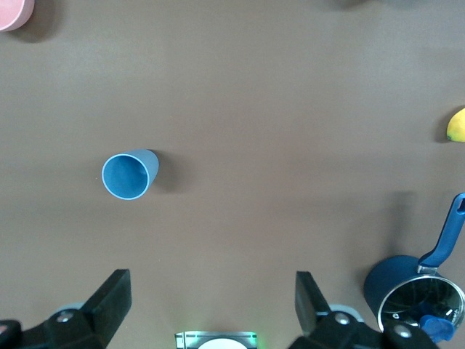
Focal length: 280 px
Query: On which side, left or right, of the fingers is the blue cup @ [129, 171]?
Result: Left
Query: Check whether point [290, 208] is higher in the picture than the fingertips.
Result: Yes
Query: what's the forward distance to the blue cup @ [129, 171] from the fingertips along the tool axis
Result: Roughly 37.9 centimeters
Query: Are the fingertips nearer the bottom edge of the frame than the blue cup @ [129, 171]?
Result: Yes
